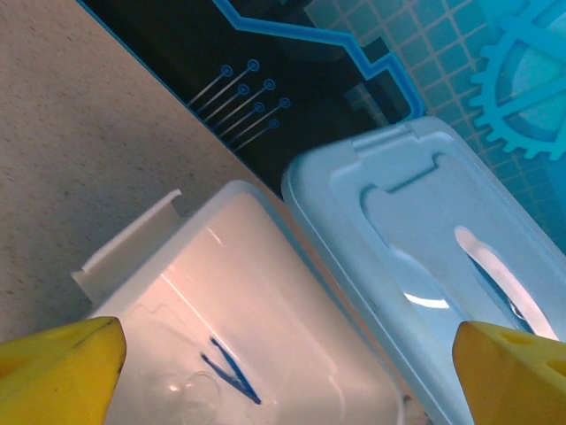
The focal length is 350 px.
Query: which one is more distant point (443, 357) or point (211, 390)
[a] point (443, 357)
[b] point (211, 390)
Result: b
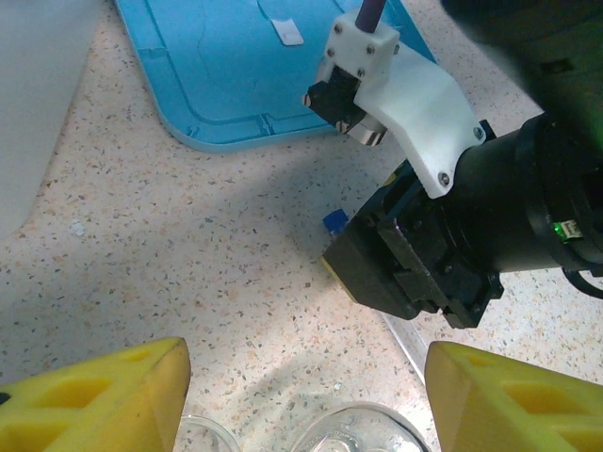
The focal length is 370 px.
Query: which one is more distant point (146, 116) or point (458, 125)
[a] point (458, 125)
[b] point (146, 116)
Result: b
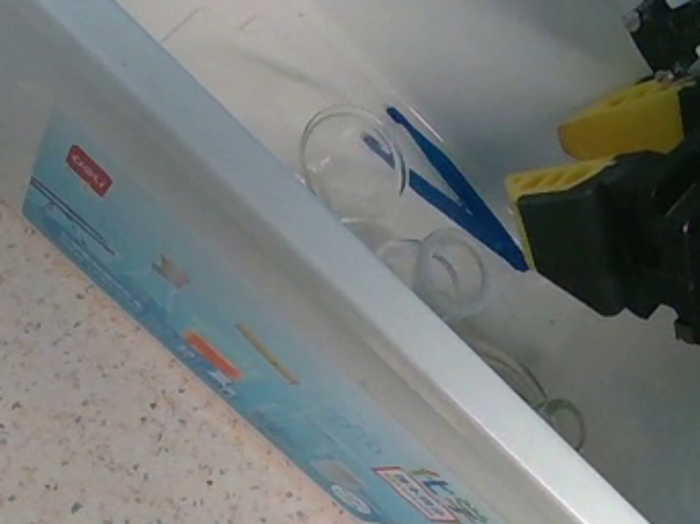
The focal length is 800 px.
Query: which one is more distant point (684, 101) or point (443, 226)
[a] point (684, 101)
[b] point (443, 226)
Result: b
